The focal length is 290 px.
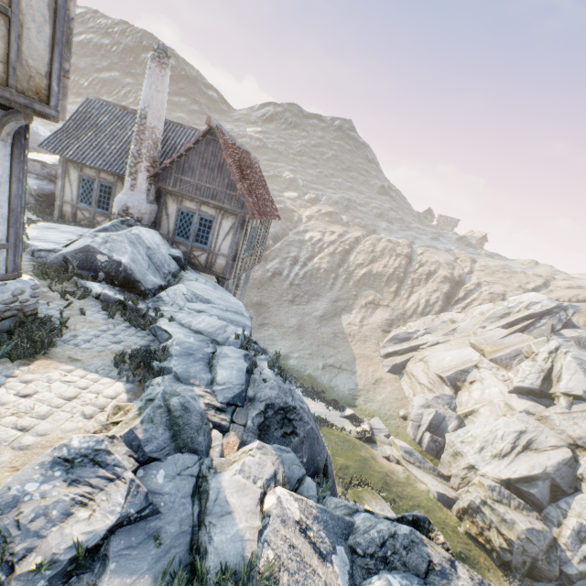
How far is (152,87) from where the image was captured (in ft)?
36.8

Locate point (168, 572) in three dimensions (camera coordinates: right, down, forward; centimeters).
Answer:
(-110, 246, 257)

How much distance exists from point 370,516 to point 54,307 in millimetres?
7814

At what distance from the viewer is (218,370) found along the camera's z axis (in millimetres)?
6094

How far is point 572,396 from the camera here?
1905cm

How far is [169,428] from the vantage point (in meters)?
4.13

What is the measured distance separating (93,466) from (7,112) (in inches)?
210

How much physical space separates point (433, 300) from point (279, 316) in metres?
20.8

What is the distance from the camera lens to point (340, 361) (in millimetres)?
29094

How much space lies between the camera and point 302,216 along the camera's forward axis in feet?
186

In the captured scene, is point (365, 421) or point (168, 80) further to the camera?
point (365, 421)

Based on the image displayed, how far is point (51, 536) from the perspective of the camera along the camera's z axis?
2.68m

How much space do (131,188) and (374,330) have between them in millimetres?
28832

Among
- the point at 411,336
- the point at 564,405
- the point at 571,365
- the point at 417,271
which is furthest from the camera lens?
the point at 417,271

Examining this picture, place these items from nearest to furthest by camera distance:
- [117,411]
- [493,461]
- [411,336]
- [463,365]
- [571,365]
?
1. [117,411]
2. [493,461]
3. [571,365]
4. [463,365]
5. [411,336]

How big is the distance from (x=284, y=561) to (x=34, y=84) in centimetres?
712

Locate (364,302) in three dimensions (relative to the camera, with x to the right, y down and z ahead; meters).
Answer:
(9.46, 1.27, 38.56)

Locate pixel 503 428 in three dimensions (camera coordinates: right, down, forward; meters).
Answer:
(13.41, 8.62, 18.70)

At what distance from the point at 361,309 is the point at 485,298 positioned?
16831 mm

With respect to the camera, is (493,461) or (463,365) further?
(463,365)

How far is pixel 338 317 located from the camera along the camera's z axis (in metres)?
35.7

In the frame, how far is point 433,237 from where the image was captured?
68.6 meters

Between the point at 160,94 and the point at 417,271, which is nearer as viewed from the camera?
the point at 160,94
